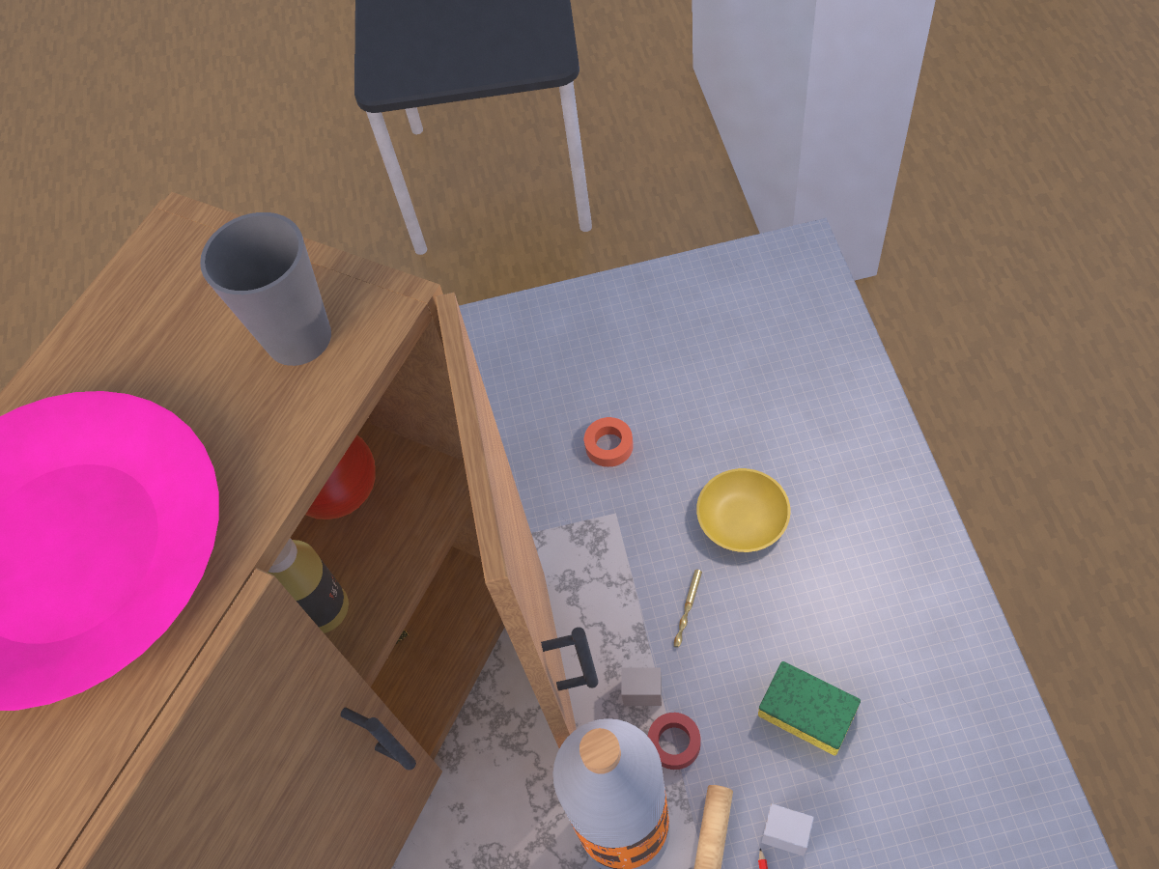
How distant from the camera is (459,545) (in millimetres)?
1226

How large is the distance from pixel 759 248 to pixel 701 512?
0.395 m

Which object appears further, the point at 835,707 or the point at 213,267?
the point at 835,707

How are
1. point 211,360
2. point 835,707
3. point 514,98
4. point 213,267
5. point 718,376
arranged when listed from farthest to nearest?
point 514,98 > point 718,376 > point 835,707 > point 211,360 > point 213,267

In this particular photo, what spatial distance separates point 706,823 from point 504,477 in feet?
1.388

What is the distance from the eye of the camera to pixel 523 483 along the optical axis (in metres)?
1.295

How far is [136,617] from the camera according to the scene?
672 millimetres

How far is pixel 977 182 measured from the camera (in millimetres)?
2475

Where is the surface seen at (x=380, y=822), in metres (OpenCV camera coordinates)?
(-0.183, 0.355, 1.016)

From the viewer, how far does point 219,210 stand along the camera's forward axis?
0.848 m

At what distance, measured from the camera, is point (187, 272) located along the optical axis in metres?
0.820

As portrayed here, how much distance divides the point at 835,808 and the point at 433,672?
0.429 metres

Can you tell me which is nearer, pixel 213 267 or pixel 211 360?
pixel 213 267

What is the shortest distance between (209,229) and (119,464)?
20.6 centimetres

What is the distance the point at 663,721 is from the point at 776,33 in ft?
4.392

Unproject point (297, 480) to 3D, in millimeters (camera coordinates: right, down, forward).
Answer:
(-183, 30, 722)

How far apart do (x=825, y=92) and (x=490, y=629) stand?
3.834 feet

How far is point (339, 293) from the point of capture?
0.796 meters

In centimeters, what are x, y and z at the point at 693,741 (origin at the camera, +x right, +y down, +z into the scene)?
(11.4, 30.6, 110.8)

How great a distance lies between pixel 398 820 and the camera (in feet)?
3.480

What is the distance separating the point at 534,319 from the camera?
4.632 feet

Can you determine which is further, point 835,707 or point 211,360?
point 835,707

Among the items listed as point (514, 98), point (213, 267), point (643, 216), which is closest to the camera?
point (213, 267)
